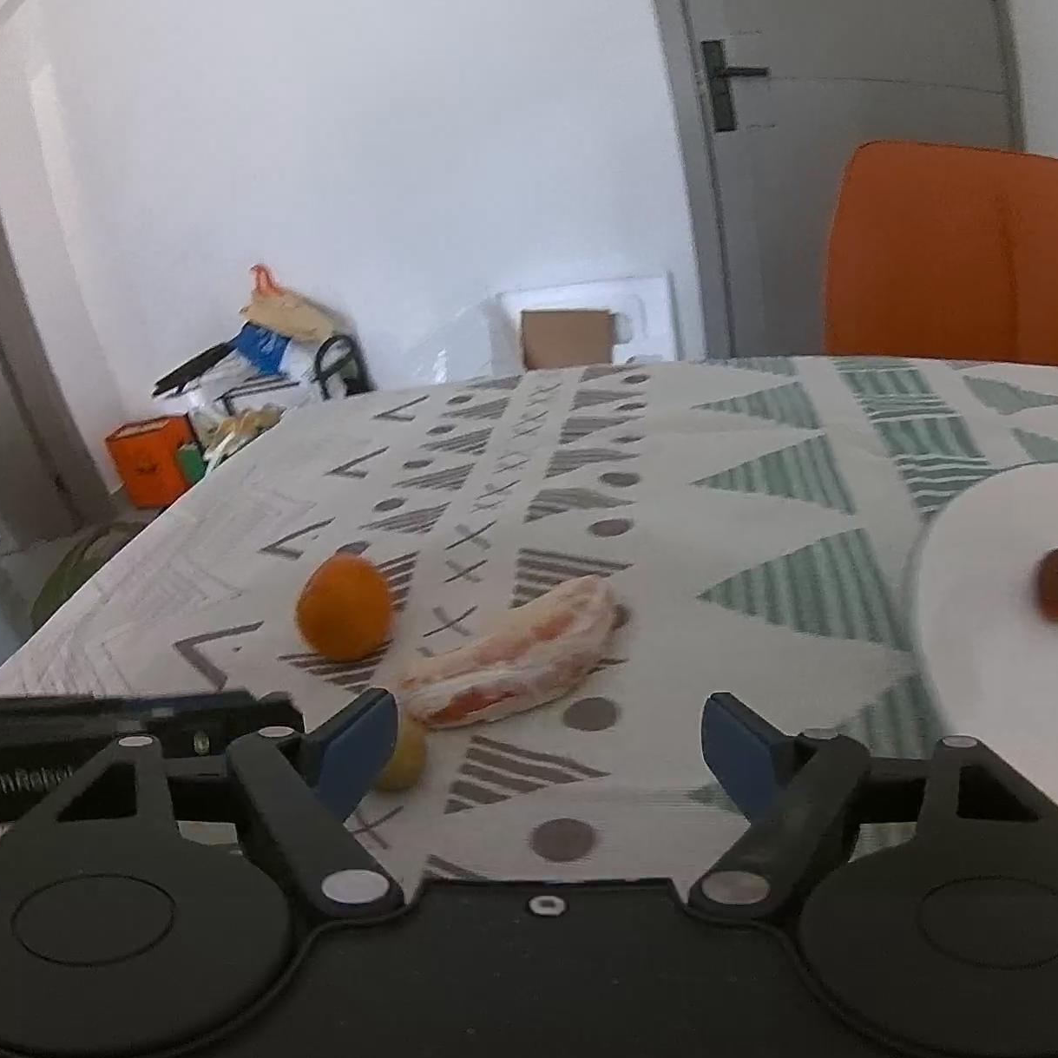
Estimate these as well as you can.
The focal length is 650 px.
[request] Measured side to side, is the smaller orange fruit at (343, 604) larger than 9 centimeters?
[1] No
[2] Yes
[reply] 1
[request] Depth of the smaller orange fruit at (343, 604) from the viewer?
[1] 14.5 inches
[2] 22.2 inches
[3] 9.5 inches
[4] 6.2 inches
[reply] 3
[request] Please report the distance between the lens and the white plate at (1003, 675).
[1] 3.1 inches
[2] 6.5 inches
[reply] 2
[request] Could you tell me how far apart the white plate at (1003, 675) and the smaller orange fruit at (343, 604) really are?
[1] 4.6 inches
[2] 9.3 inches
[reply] 2
